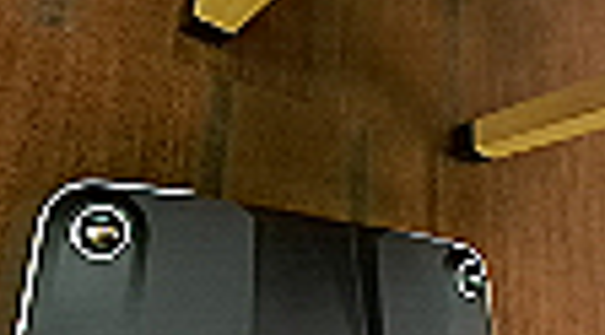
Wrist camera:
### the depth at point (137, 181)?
809 mm.

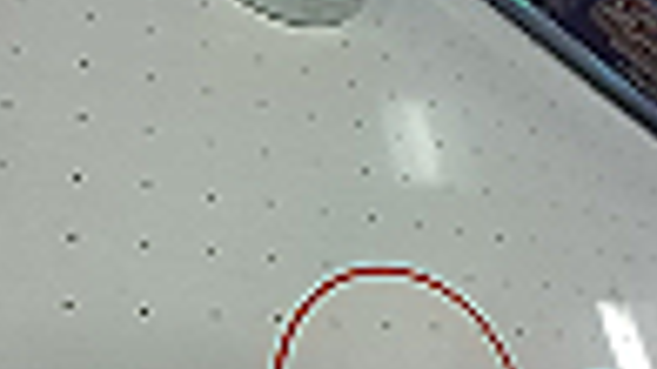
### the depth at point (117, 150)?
238 mm.

